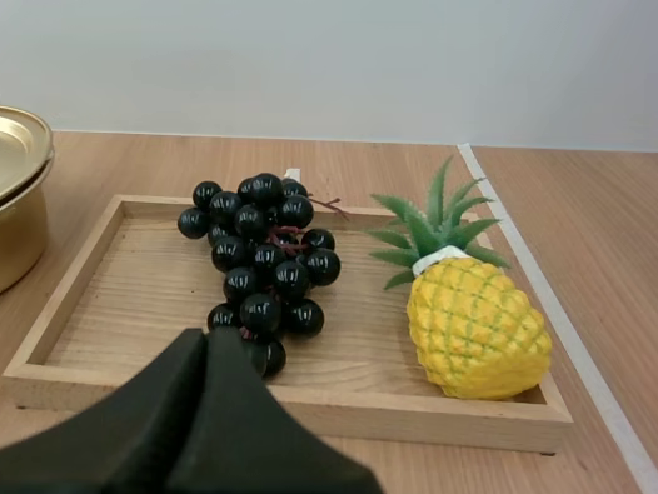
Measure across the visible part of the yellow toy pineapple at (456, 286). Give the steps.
True size: about 10.3 cm
Edge pixels: (424, 214), (506, 396)
Size in the image = sqrt((506 - 424)^2 + (396 - 214)^2) = 200 px
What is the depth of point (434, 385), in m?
0.242
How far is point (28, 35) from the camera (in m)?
0.444
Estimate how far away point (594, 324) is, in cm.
28.5
